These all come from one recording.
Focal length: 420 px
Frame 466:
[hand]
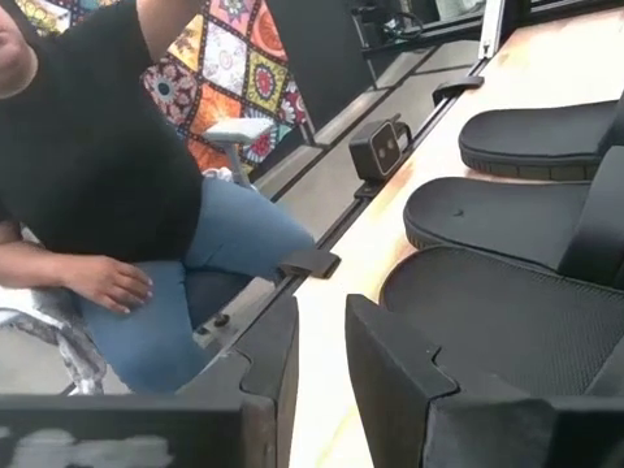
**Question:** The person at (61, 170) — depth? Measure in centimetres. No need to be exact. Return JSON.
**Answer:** {"estimate_cm": 56}

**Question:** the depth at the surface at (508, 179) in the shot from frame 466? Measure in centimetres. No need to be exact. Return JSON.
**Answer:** {"estimate_cm": 36}

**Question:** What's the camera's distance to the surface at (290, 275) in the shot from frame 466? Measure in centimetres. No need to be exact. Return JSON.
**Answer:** {"estimate_cm": 36}

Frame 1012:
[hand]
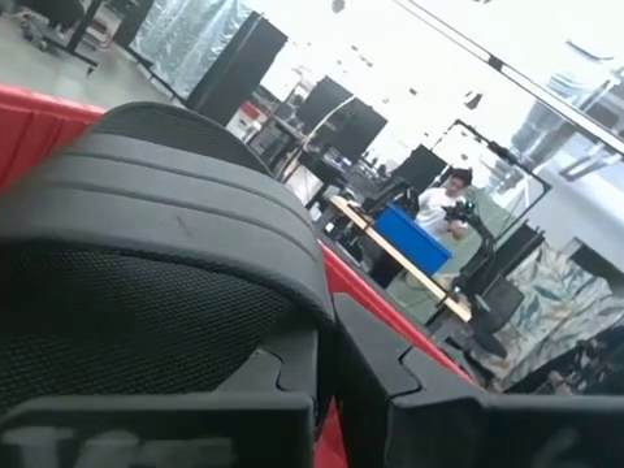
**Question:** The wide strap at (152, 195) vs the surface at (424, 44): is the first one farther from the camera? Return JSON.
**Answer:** {"estimate": false}

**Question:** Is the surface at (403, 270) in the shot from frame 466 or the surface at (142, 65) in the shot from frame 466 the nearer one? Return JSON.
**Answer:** {"estimate": "surface at (403, 270) in the shot from frame 466"}

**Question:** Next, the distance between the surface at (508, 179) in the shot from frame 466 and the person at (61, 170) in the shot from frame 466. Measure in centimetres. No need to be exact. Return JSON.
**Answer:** {"estimate_cm": 56}

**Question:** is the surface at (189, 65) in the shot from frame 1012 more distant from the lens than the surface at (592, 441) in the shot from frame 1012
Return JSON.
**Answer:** {"estimate": true}

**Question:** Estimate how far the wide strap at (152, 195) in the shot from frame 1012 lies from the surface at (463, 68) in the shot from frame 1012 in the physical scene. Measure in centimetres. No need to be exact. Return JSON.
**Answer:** {"estimate_cm": 455}

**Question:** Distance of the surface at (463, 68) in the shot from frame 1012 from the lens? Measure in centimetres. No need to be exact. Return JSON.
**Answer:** {"estimate_cm": 410}

